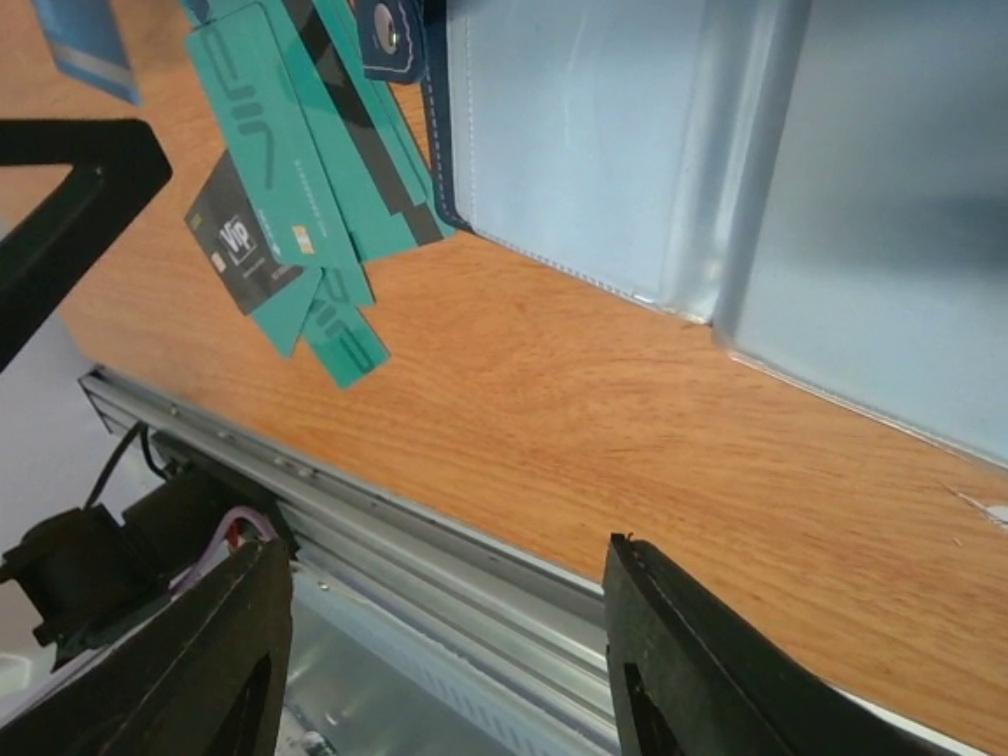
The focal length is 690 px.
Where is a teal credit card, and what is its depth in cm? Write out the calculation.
Pixel: (235, 56)
Endpoints: (220, 18), (320, 266)
Size in the image = √((320 − 220)² + (266 − 18)²) = 267 px
Physical size ≈ 8.8 cm
Distance from the camera = focal length × physical size ÷ size in the image = 690 × 8.8 ÷ 267 = 22.7 cm
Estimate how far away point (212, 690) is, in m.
0.070
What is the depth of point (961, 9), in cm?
8.5
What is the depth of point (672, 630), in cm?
7.1
